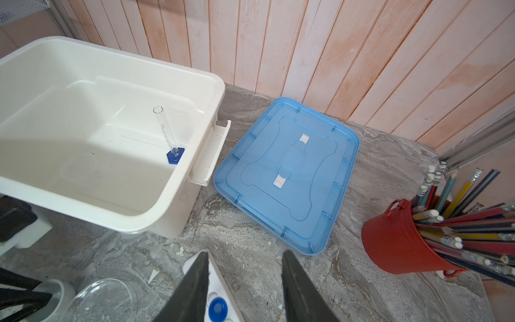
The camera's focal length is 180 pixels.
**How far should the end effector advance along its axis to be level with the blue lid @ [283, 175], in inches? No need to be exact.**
Approximately 11in

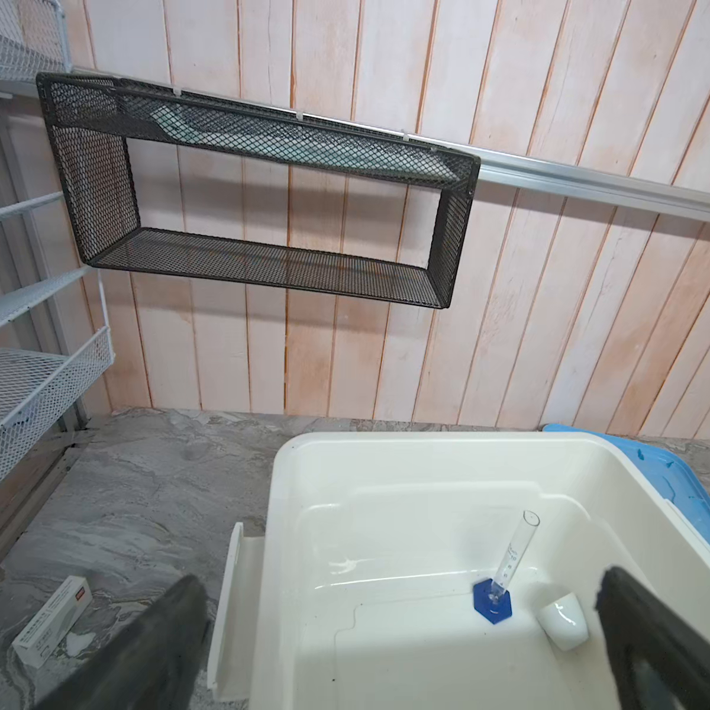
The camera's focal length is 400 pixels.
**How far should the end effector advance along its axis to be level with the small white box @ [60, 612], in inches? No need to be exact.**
Approximately 6in

